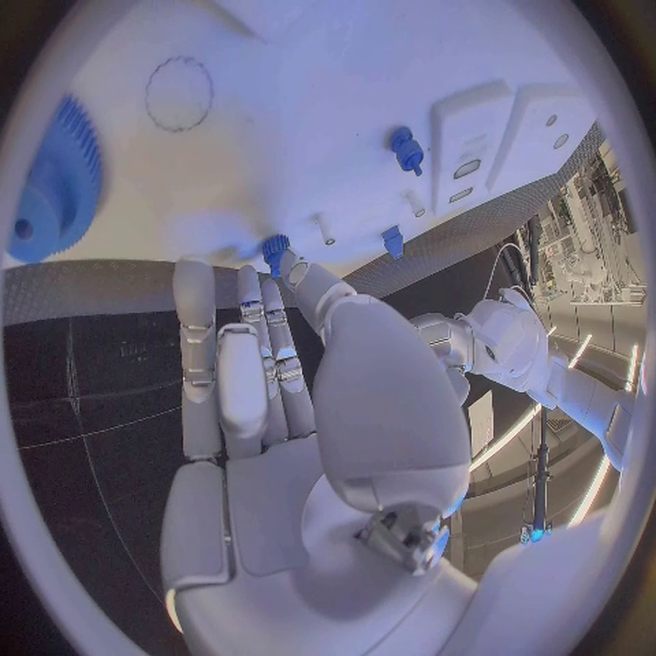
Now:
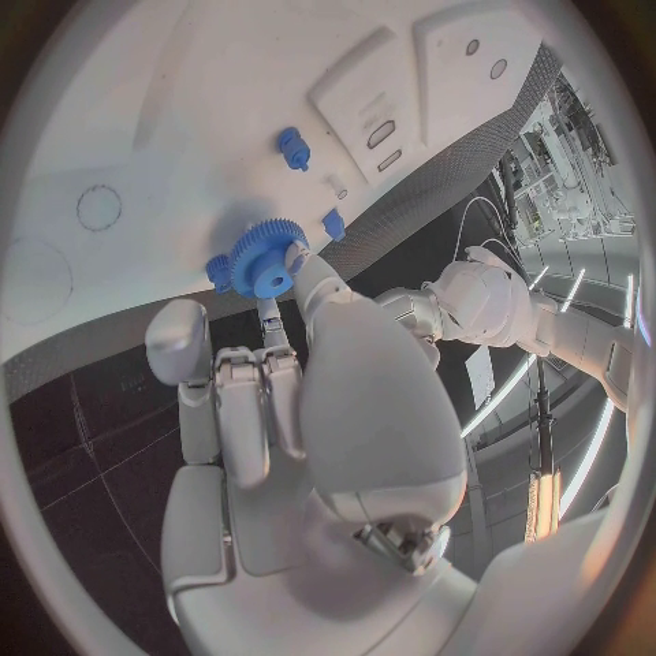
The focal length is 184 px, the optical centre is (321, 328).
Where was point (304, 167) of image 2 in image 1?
[416, 170]
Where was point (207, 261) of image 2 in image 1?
[268, 237]
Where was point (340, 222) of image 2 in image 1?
[401, 239]
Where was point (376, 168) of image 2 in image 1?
[448, 198]
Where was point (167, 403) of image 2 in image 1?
[164, 382]
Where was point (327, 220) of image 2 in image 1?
[387, 235]
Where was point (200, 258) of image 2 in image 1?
[262, 230]
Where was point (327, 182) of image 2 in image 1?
[405, 197]
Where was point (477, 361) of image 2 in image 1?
[479, 409]
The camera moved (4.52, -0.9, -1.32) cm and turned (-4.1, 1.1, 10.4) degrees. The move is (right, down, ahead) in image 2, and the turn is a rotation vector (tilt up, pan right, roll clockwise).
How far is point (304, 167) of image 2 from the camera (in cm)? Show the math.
In image 1: (416, 170)
Lens distortion: too large to triangulate
Estimated depth: about 8.6 cm
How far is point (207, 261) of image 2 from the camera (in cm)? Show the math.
In image 1: (268, 237)
Lens distortion: too large to triangulate
Estimated depth: about 13.6 cm
